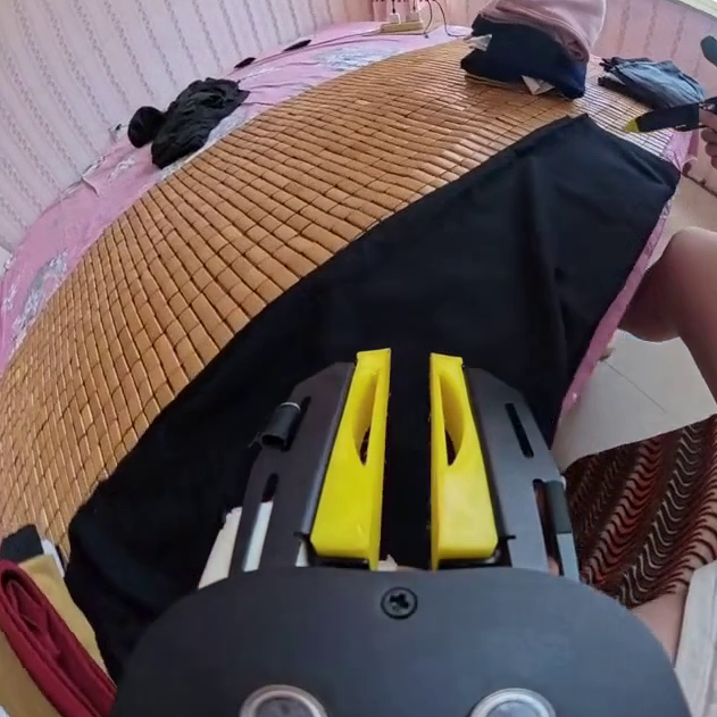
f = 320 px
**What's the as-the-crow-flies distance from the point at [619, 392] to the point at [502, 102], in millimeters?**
Somewhere around 770 millimeters.

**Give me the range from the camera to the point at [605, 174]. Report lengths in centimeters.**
Roughly 31.4 centimeters.

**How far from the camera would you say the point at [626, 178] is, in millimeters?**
304 millimeters, roughly.

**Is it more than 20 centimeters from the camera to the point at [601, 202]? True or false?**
true

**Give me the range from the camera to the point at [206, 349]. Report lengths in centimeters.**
About 33.9 centimeters.

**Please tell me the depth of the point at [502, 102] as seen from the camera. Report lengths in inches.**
I'd say 18.2 inches.

